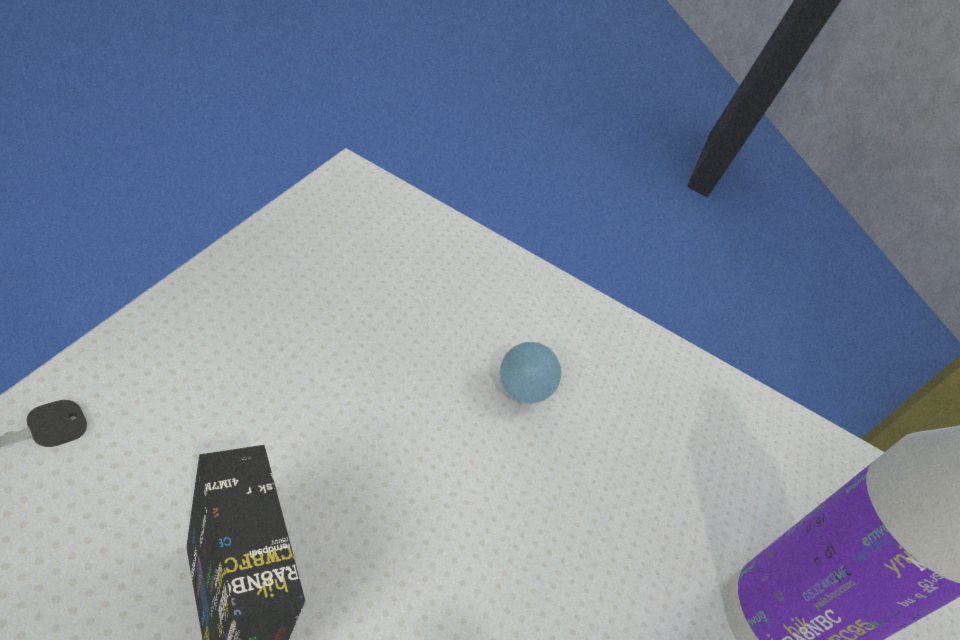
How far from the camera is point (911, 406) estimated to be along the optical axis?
143.4cm

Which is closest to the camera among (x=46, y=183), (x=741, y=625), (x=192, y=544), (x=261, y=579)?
(x=261, y=579)

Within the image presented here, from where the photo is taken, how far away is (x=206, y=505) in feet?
0.945

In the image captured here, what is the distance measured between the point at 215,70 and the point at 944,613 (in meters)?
2.187

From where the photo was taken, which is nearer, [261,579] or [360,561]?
[261,579]

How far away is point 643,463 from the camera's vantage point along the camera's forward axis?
1.586 ft

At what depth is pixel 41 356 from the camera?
1332 millimetres

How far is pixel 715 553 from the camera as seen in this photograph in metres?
0.452

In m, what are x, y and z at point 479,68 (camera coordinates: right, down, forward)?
(-0.002, -0.935, 2.746)

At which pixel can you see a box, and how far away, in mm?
(241, 550), 273 mm

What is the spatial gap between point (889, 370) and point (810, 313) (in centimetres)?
28.2

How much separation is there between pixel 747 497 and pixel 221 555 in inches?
13.97

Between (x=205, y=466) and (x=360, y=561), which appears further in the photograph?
(x=360, y=561)

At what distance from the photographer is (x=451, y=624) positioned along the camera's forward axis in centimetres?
36.5

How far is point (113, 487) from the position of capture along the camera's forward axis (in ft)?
1.168

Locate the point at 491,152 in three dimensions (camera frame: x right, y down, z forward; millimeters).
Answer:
(37, -534, 2356)

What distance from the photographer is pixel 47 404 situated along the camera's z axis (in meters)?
0.371

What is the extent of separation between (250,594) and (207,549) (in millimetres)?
40
